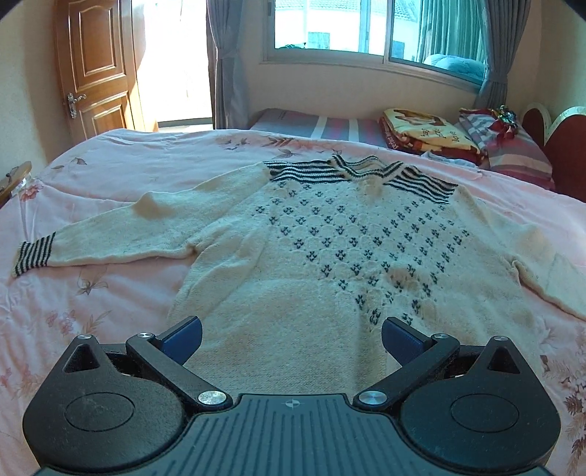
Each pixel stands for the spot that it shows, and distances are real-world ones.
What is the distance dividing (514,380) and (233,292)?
0.24 metres

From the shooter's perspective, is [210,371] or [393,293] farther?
[393,293]

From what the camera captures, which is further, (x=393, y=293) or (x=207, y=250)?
(x=207, y=250)

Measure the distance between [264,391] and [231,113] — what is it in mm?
1912

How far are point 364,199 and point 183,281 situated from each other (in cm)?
26.5

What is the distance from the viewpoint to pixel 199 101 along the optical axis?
2407 mm

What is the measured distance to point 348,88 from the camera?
1.62 metres

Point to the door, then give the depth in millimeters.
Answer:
[95,69], 1272 millimeters

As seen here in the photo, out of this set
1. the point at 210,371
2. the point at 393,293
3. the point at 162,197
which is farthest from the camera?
the point at 162,197

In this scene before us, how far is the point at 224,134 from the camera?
56.6 centimetres

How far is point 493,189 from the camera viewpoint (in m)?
0.44

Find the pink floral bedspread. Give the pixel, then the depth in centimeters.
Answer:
(110, 169), 45.9 centimeters

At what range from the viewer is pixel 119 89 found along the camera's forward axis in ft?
5.21

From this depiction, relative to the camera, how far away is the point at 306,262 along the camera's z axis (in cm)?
28.7

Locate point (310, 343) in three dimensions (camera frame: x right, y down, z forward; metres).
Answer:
(0.014, 0.073, 0.217)

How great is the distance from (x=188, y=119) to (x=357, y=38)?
1898mm

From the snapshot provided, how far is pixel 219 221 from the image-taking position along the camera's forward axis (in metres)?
0.34

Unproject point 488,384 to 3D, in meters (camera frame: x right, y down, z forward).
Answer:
(0.055, 0.037, 0.056)

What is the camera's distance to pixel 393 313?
226 mm

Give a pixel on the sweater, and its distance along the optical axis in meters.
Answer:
[293, 278], 0.271 meters
